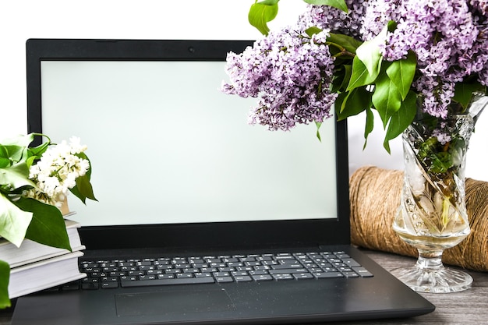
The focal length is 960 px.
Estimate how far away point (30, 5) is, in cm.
125.0
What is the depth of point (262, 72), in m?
0.894
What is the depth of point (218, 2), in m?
1.297
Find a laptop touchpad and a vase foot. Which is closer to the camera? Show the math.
Laptop touchpad: pixel (173, 302), depth ≈ 90.0 cm
Vase foot: pixel (433, 279), depth ≈ 99.7 cm
Comparison: 90.0 < 99.7
Closer to the camera: laptop touchpad
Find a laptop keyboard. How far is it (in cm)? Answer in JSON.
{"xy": [217, 270], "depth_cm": 99.3}
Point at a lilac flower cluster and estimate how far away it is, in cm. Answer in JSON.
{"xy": [284, 79], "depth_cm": 89.2}
